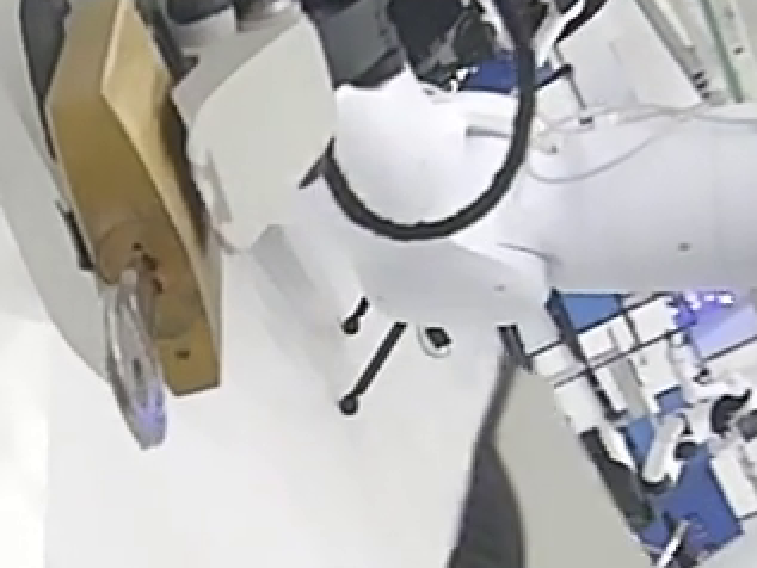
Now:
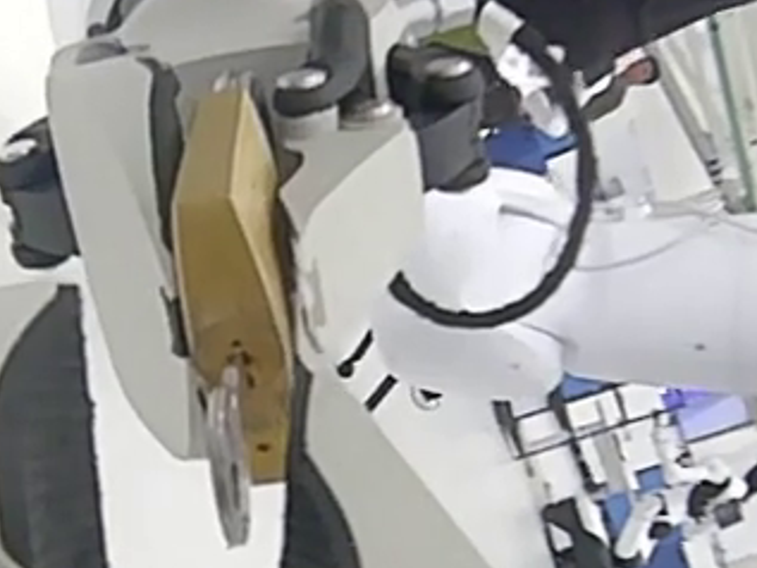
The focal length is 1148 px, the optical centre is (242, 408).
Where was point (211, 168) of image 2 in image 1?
[83, 68]
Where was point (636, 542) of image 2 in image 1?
[663, 465]
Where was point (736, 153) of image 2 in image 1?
[721, 64]
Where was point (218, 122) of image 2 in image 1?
[94, 27]
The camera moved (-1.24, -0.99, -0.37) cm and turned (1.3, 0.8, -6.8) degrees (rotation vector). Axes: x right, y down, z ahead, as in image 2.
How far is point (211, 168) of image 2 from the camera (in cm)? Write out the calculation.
Match in image 1: (83, 68)
Lens distortion: small
Corrected for the turn = (83, 68) rotated by (-1.3, -0.8, 6.8) degrees = (107, 78)
Shift in x = 107 - 211 = -104 px
Pixels from centre = 107 - 242 = -135 px
Depth = (focal length × move right - pixels from centre × move ahead) / shift = (1148 × (-1.24) - (-135) × (-0.37)) / (-104) = (-1423.52 - 49.95) / (-104) = -1473.47 / (-104) = 14.2 cm
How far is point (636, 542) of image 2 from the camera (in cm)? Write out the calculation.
Match in image 1: (663, 465)
Lens distortion: small
Corrected for the turn = (663, 465) rotated by (-1.3, -0.8, 6.8) degrees = (635, 539)
Shift in y = 539 - 542 = -3 px, too small to triangulate
Depth by eye ≈ 514.1 cm
